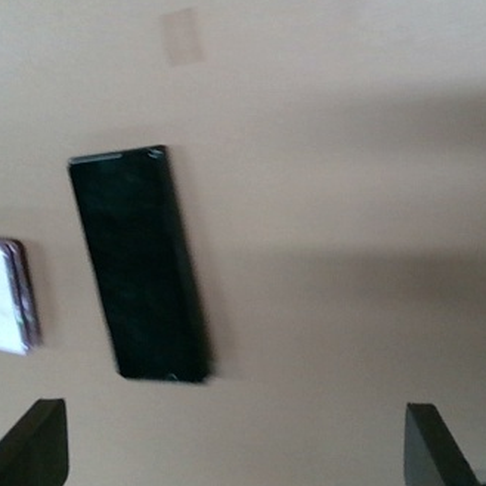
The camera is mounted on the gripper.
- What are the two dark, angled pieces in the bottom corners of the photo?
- They are the fingers of a gripper.
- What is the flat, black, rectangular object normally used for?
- It is normally used for making calls, sending messages and using apps.
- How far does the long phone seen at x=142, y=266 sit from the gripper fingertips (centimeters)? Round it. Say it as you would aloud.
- twenty-one centimetres
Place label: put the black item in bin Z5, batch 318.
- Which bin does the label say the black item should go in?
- Bin Z5
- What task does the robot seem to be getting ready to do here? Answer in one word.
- Picking
